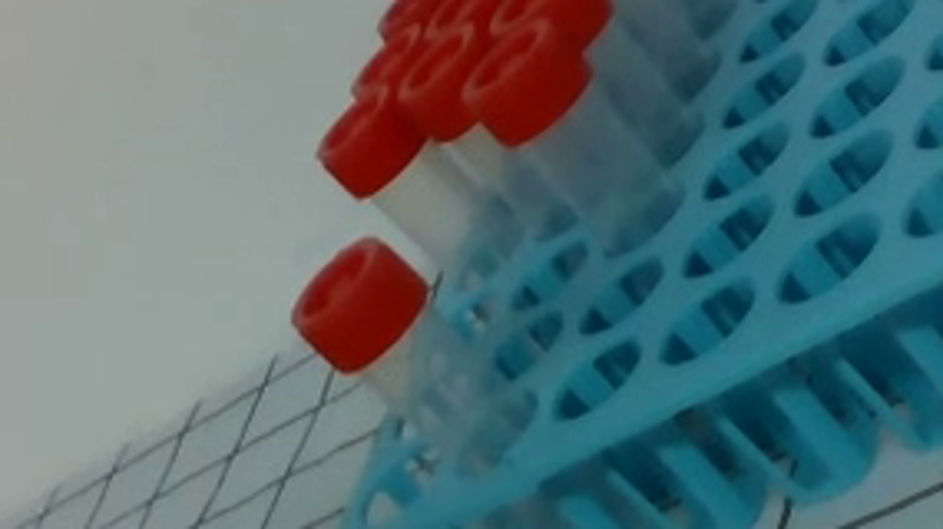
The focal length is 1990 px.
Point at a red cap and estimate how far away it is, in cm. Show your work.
Location: (362, 305)
Endpoints: (315, 348), (402, 262)
Size in pixels = sqrt((402 - 315)^2 + (348 - 262)^2) = 122 px
Physical size ≈ 2.8 cm
Distance = focal length * physical size / size in pixels = 1990 * 2.8 / 122 = 45.7 cm
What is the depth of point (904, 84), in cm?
46.8
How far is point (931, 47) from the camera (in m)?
0.47
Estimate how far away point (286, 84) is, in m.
0.75
